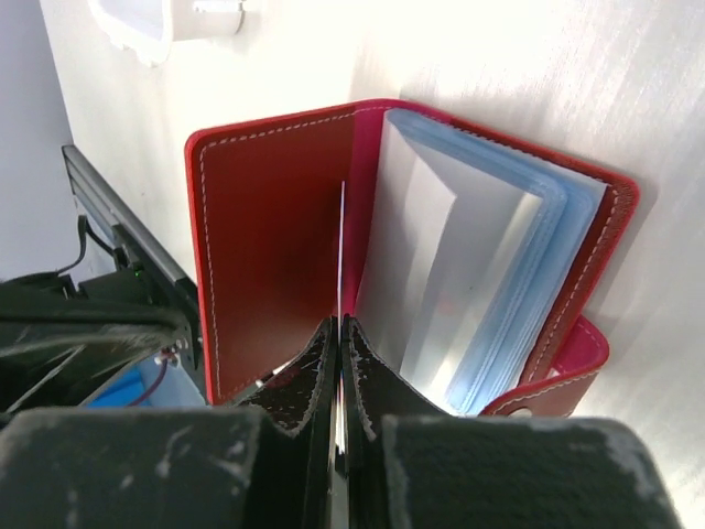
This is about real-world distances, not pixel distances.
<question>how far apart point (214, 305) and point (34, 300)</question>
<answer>102 millimeters.</answer>
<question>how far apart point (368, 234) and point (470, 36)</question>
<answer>71 millimeters.</answer>
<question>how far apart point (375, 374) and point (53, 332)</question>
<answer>150 millimeters.</answer>
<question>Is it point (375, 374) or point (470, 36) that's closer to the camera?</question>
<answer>Point (375, 374).</answer>
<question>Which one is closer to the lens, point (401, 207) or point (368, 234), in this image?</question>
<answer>Point (401, 207).</answer>
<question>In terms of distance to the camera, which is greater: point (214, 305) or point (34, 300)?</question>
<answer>Point (34, 300).</answer>
